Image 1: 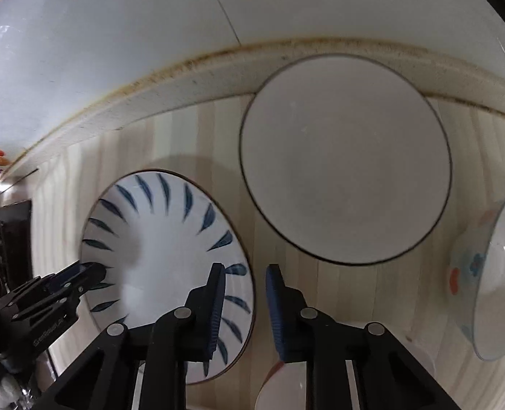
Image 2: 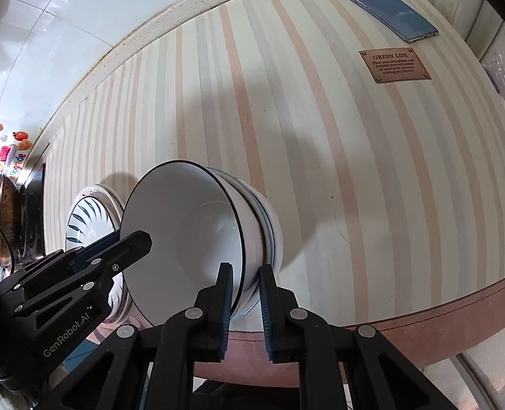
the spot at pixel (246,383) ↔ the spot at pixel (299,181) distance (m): 0.231
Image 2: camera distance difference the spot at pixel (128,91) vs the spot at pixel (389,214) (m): 0.136
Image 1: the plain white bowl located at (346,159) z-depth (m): 0.145
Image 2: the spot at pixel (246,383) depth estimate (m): 0.197
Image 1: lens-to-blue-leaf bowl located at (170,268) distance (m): 0.175
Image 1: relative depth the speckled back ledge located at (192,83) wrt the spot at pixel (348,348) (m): 0.092
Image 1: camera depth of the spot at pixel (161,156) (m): 0.186
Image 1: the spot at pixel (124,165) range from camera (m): 0.197
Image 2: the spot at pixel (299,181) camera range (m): 0.193
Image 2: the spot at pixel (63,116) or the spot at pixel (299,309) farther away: spot at pixel (63,116)
